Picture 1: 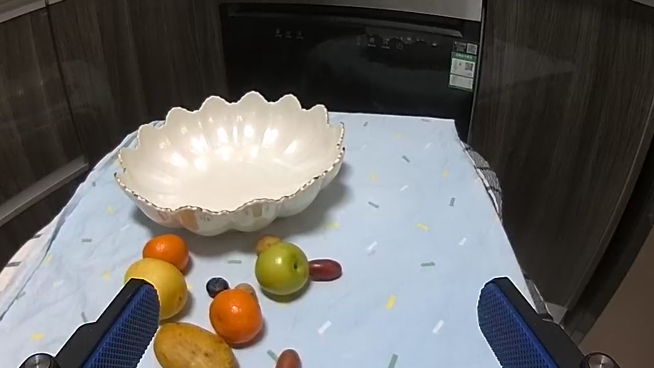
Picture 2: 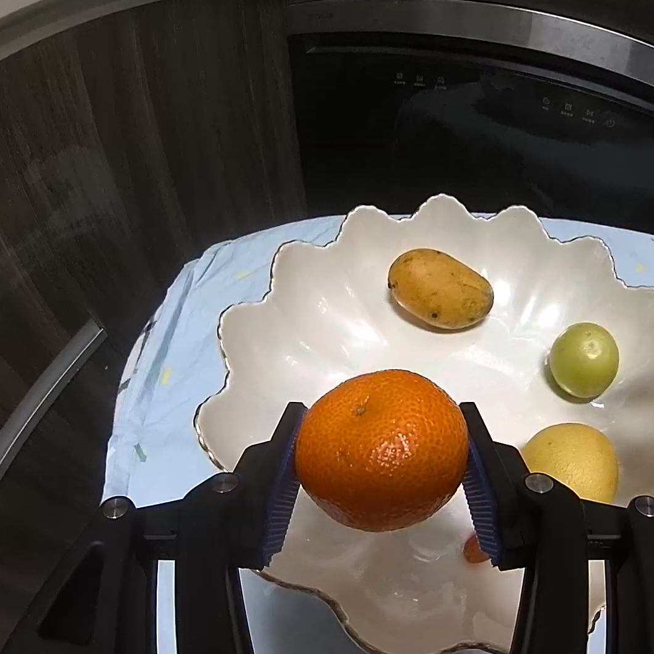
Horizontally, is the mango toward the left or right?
Right

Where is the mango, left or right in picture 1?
Left

